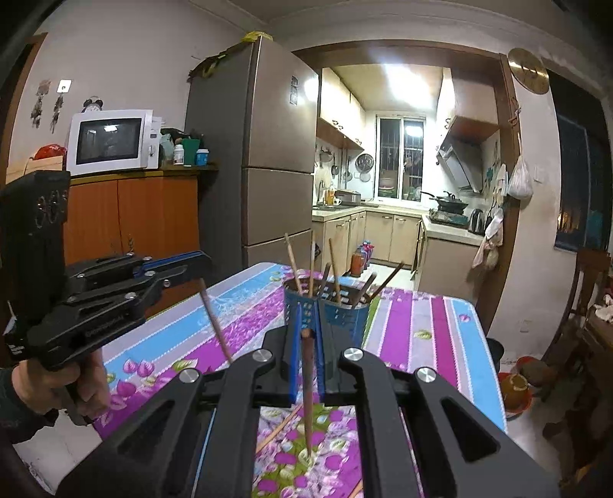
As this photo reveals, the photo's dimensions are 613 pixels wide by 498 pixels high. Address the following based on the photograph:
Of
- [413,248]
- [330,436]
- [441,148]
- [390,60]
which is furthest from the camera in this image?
[413,248]

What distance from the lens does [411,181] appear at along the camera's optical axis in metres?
3.254

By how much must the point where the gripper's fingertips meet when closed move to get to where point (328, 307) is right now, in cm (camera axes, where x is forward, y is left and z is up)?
(21.2, -2.9, -4.3)

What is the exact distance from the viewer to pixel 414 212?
285.3 centimetres

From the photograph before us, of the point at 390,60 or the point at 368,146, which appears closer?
the point at 390,60

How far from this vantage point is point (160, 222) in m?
0.845

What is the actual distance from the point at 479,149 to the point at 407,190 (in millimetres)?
1693

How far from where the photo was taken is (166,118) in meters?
1.020

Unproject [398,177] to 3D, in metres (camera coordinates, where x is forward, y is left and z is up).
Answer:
(3.319, -1.396, 1.169)

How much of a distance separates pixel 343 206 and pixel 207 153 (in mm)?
2190

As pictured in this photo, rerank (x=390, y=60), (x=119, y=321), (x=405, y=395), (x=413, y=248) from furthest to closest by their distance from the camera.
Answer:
(x=413, y=248), (x=390, y=60), (x=119, y=321), (x=405, y=395)

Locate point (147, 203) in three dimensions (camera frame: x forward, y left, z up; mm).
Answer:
(771, 644, 203)

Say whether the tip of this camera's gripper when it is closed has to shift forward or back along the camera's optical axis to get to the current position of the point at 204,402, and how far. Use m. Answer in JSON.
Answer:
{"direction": "back", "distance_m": 0.068}

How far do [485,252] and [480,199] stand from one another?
2.540ft

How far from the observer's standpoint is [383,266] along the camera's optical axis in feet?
10.361

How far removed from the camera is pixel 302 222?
4.498 feet

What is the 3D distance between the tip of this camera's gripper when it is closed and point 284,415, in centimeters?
25.1

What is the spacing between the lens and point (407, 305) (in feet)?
1.984

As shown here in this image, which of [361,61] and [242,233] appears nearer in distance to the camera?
[242,233]

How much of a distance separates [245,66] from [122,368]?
1.225m

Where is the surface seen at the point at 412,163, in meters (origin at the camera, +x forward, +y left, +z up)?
(3.173, -1.597, 1.378)

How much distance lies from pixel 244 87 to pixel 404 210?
2605 millimetres

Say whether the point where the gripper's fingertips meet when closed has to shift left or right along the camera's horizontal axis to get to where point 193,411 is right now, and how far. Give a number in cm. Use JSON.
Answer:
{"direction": "left", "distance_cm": 3.6}

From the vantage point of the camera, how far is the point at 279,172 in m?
1.099

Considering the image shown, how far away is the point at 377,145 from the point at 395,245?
158.2 cm

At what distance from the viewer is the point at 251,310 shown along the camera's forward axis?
1.854ft

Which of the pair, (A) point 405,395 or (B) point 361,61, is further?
(B) point 361,61
